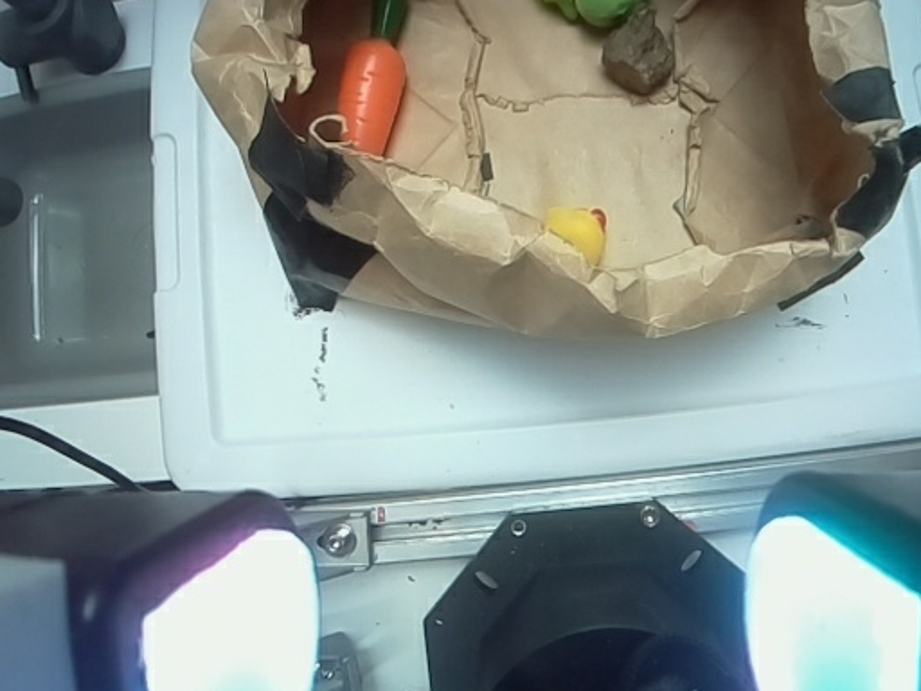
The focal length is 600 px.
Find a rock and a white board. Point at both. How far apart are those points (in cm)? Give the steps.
Rock: pixel (639, 54), depth ≈ 28.4 cm
White board: pixel (563, 389), depth ≈ 29.4 cm
Difference in the image plane ≈ 16.7 cm
Depth difference = 29.4 - 28.4 = 1.0 cm
Total distance = sqrt(difference in the image plane^2 + depth difference^2) = sqrt(16.7^2 + 1.0^2) = 16.7 cm
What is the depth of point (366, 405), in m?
0.296
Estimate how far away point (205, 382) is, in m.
0.300
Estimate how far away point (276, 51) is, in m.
0.218
